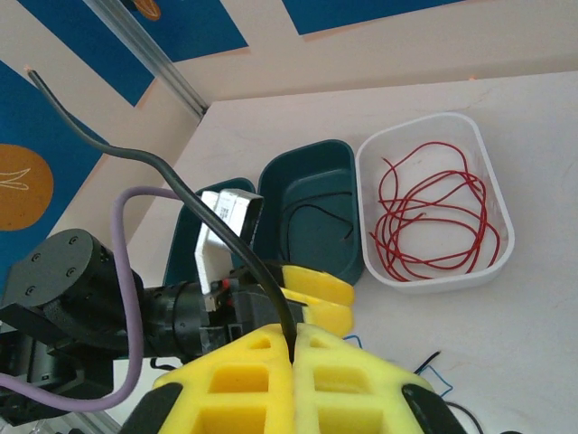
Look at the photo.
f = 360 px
The depth of the spot at <104, 175> is 796 mm.
The extra depth of the spot at <407, 178> over the spot at <293, 277> is 244 mm.
In camera coordinates, the spot at <502, 16> has a depth of 486 mm.
The range from the camera to the spot at <470, 155> is 496 mm.
Checking the spot at <75, 113> against the spot at <413, 132>, the farther from the camera turns out to be the spot at <75, 113>.
distance from the spot at <413, 132> to the spot at <407, 178> is roughly 68 mm
The straight-line distance between the spot at <470, 155> and the spot at <502, 16> is 196 mm.
